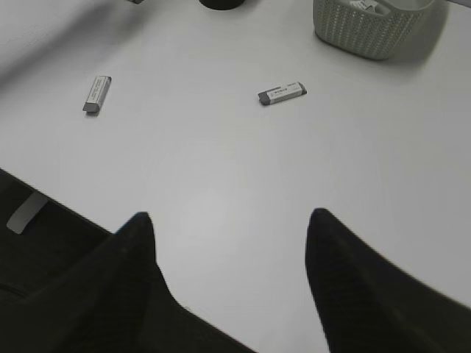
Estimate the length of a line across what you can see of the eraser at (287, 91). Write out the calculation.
True size ≈ 6.0 cm
Edge pixels: (259, 100), (303, 86)
Size in the image = √((303 - 259)² + (100 - 86)²) = 46 px
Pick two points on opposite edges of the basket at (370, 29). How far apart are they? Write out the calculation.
True size ≈ 12.7 cm
Edge pixels: (316, 29), (417, 29)
Size in the image = 417 - 316 = 101 px
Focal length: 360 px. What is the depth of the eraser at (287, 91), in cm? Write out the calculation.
Depth = focal length × true size / size in the image = 360 × 6.0 / 46 = 47.0 cm
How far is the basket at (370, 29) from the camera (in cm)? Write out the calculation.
Depth = focal length × true size / size in the image = 360 × 12.7 / 101 = 45.3 cm
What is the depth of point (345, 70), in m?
0.483
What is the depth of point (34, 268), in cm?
100.3
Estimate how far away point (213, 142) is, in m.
0.416
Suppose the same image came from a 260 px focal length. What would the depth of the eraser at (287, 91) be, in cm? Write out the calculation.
Depth = focal length × true size / size in the image = 260 × 6.0 / 46 = 33.9 cm
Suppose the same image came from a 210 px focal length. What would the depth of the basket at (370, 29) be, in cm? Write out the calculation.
Depth = focal length × true size / size in the image = 210 × 12.7 / 101 = 26.4 cm
